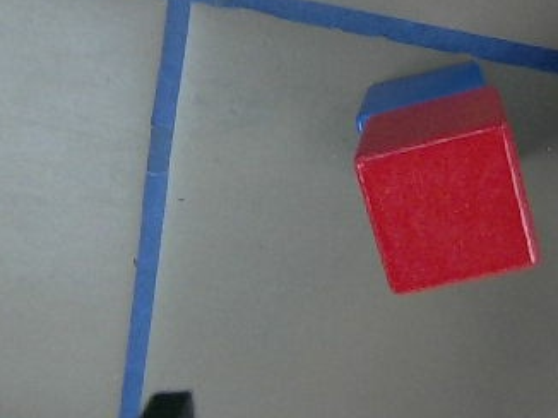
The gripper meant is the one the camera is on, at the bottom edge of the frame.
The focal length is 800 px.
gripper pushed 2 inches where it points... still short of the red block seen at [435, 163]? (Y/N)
Y
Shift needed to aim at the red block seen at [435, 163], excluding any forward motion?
0.3 inches right, then 1.3 inches up
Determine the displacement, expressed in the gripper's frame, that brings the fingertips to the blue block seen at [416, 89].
0.2 inches right, then 2.0 inches up, then 6.0 inches forward
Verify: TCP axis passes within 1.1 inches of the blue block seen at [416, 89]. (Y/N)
N
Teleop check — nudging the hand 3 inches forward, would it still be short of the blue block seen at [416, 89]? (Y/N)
Y
